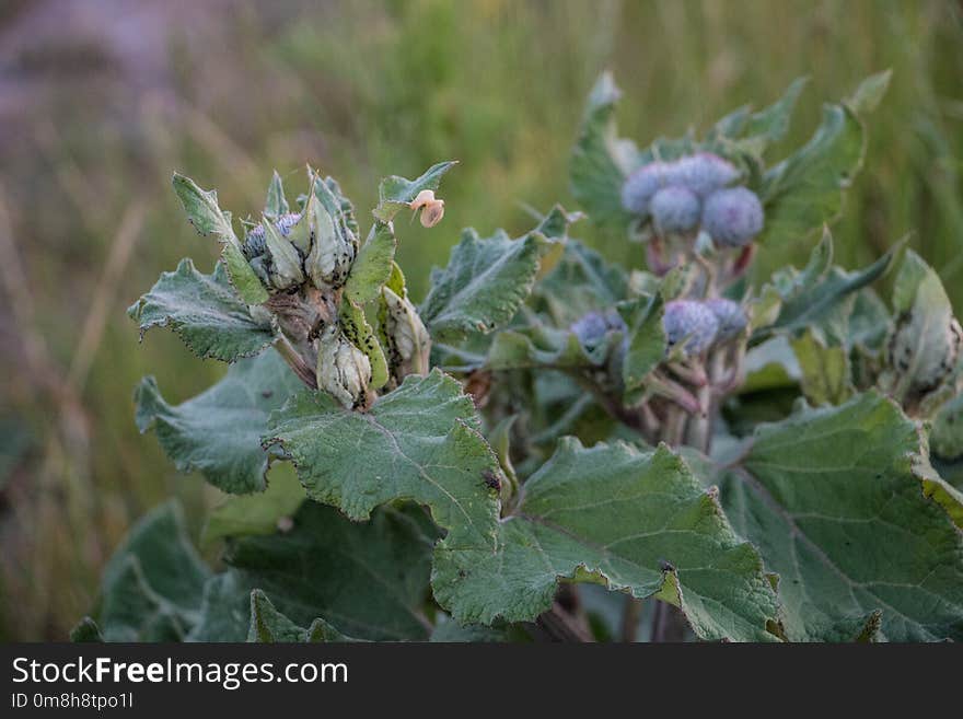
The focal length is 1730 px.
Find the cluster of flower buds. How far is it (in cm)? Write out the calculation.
Position in the image: (695, 199)
Opposite edges: (625, 182), (763, 217)
Apparent span = √((763 − 625)² + (217 − 182)²) = 142 px
Real span ≈ 6.0 cm
Distance from the camera = focal length × real span / apparent span = 1730 × 6.0 / 142 = 73.1 cm
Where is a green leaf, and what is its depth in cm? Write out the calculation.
Position in the image: (613, 544)
Opposite edges: (442, 547), (754, 551)
Apparent span = √((754 − 442)² + (551 − 547)²) = 312 px
Real span ≈ 11.2 cm
Distance from the camera = focal length × real span / apparent span = 1730 × 11.2 / 312 = 62.1 cm
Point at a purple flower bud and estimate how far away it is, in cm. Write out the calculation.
Position in the image: (704, 173)
Opposite edges: (670, 173), (738, 173)
Apparent span = 738 − 670 = 68 px
Real span ≈ 2.9 cm
Distance from the camera = focal length × real span / apparent span = 1730 × 2.9 / 68 = 73.8 cm
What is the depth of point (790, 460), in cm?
69.1
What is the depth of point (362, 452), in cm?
59.0
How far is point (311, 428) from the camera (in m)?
0.592
